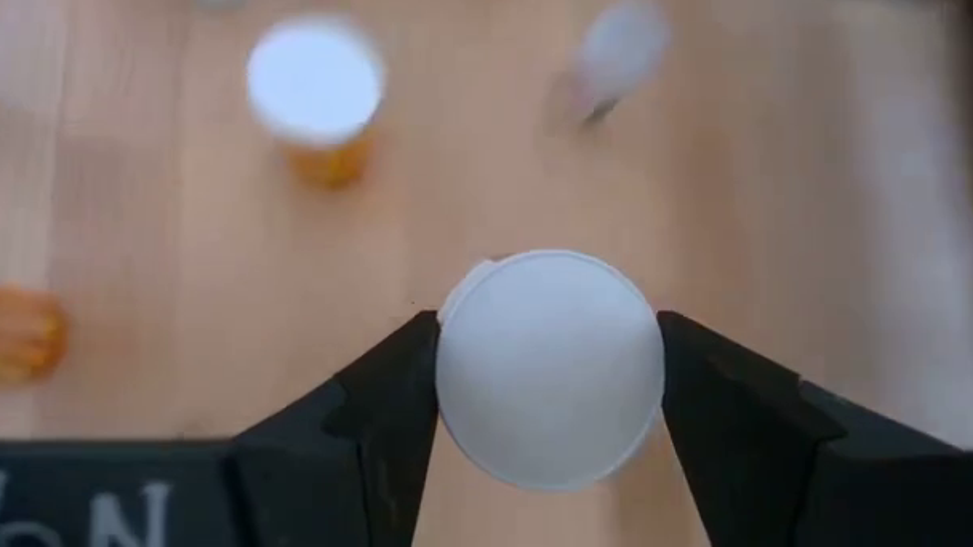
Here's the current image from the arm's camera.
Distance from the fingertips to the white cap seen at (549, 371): 0.5 inches.
